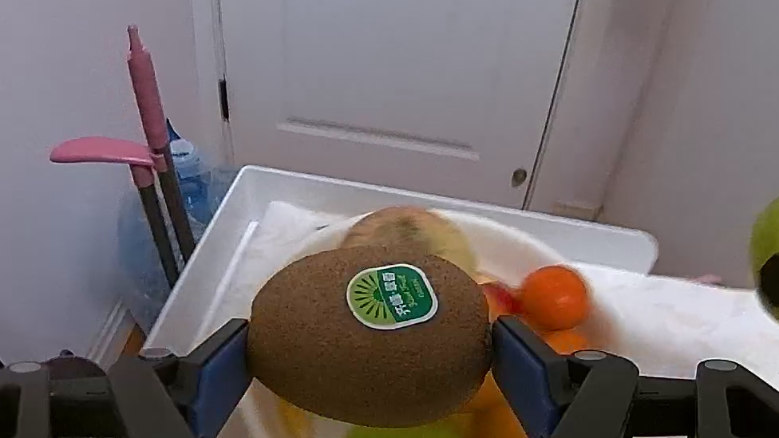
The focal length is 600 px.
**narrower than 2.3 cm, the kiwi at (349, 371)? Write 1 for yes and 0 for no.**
0

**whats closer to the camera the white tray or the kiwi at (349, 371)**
kiwi

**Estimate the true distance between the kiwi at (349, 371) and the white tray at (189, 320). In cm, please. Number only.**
20.2

